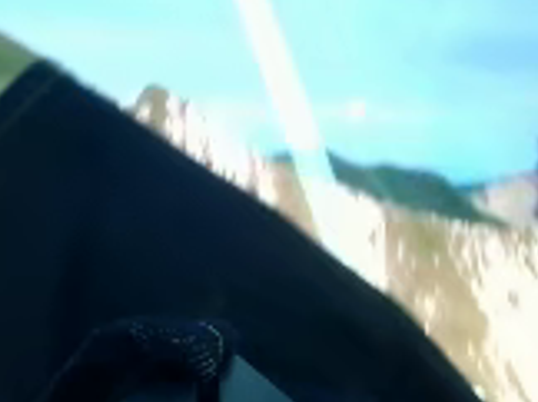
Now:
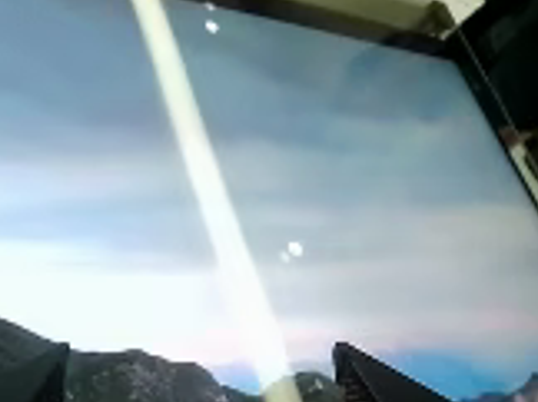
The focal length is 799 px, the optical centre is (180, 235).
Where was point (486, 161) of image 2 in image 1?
out of view
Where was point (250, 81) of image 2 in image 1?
out of view
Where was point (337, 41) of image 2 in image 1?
out of view
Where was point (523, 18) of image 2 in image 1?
out of view
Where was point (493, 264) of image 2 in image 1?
out of view
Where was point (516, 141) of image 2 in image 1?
out of view
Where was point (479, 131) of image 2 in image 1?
out of view
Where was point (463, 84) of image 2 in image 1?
out of view
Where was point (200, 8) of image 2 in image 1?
out of view
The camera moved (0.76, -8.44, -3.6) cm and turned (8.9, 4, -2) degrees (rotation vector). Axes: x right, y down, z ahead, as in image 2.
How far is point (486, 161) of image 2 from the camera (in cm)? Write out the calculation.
In image 1: out of view, so can't triangulate
Depth by eye ≈ 102.1 cm
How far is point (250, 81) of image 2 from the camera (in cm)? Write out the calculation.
In image 1: out of view, so can't triangulate
Depth by eye ≈ 86.9 cm
